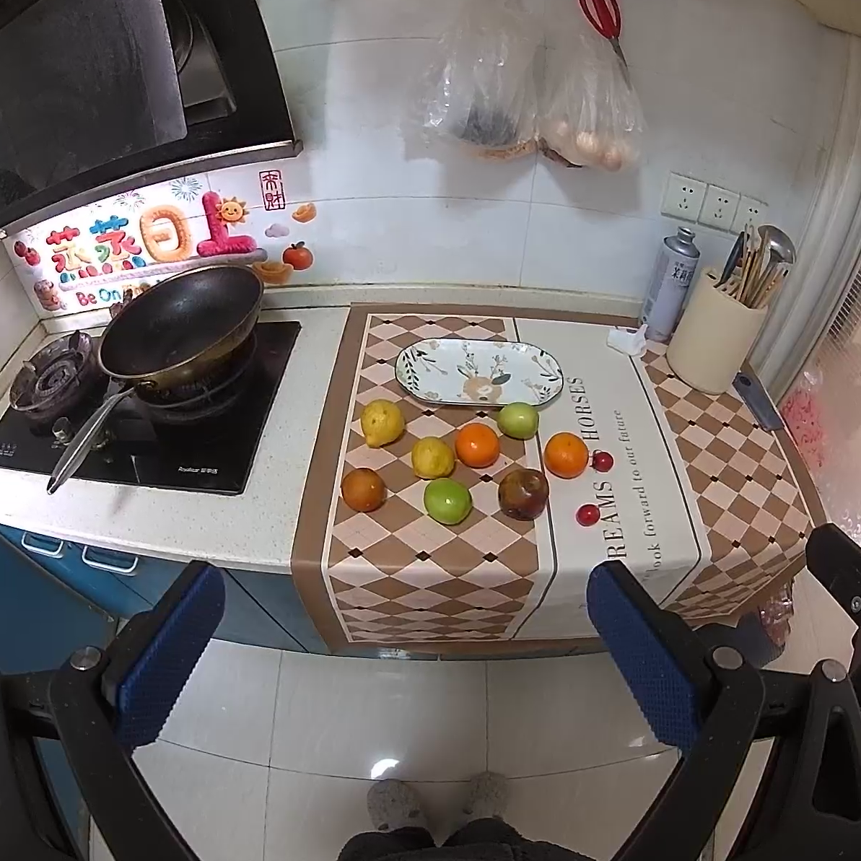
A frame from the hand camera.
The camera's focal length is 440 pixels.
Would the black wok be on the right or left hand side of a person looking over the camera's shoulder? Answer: Left
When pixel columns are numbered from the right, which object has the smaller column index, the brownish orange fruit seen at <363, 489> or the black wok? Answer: The brownish orange fruit
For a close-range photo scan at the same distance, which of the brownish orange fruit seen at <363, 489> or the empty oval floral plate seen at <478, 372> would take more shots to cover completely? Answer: The empty oval floral plate
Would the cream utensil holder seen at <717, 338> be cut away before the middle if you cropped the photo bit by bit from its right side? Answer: Yes
